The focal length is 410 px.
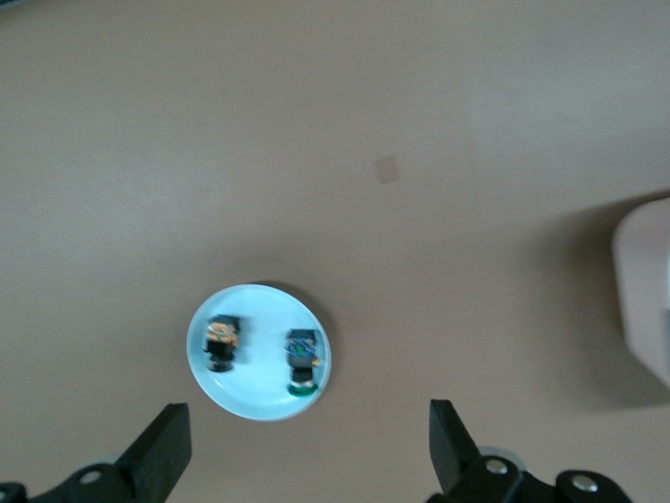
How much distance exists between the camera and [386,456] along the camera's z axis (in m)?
0.540

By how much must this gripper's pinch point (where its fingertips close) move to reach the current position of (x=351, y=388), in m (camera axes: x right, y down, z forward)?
(0.027, 0.110, 0.363)

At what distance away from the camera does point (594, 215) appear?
1.483 feet

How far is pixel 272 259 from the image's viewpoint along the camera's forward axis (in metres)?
0.505

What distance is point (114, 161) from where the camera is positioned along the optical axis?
50.4 centimetres

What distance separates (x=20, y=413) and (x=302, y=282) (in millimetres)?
478

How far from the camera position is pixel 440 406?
0.463ft

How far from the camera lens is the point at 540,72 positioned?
1.413 ft

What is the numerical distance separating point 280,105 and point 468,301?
32.1 centimetres

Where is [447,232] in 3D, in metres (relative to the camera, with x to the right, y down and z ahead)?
(0.128, -0.028, 0.474)

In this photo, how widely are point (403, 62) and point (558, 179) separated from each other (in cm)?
21.6

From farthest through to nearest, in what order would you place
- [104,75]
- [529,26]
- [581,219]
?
1. [104,75]
2. [581,219]
3. [529,26]

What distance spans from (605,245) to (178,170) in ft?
1.674

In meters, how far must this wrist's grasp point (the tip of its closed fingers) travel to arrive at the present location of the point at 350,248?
0.336

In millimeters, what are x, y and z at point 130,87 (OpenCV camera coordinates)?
(-250, -202, 484)

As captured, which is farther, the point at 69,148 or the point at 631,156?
the point at 69,148

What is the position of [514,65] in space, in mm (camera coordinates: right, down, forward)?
(189, -204, 432)

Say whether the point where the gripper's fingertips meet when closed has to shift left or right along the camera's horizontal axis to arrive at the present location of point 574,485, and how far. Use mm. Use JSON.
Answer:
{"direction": "right", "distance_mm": 66}

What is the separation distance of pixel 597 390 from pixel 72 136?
28.38 inches

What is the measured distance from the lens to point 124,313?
21.44 inches

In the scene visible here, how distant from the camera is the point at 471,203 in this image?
1.526ft

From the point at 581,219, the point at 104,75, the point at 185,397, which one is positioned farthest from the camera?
the point at 185,397

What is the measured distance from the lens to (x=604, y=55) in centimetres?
42.1

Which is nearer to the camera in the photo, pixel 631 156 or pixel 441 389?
pixel 631 156

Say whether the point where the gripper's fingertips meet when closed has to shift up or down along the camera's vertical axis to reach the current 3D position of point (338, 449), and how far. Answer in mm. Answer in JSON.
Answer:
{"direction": "down", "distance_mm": 199}

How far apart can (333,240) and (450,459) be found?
0.382 meters
